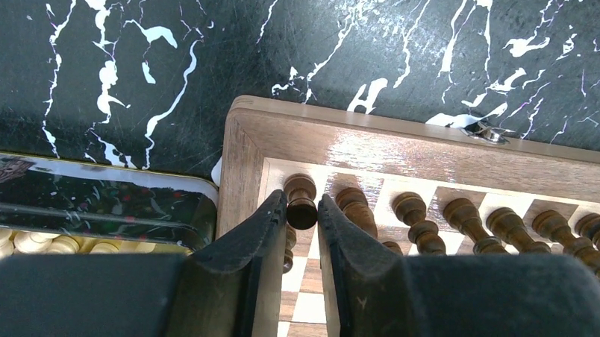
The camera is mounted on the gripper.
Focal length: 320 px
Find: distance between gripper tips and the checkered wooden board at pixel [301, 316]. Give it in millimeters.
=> 110 millimetres
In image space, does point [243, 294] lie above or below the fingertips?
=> below
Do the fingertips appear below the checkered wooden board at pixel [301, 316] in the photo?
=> no
